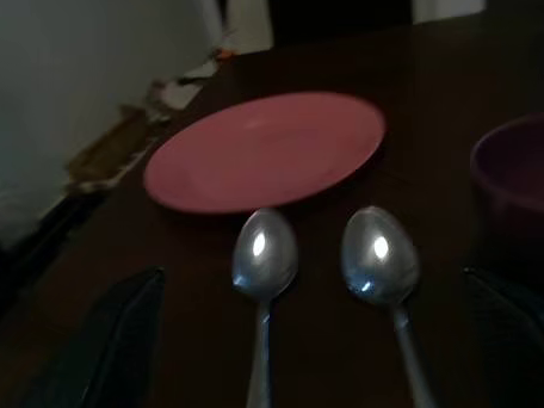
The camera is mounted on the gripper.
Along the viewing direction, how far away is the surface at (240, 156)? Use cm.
~44.8 cm

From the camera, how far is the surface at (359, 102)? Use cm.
~45.2 cm

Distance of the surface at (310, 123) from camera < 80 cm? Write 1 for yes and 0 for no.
1

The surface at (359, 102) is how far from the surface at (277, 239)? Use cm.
~21.8 cm

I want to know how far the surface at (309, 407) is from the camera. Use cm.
~20.2 cm

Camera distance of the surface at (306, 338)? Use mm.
~237 mm

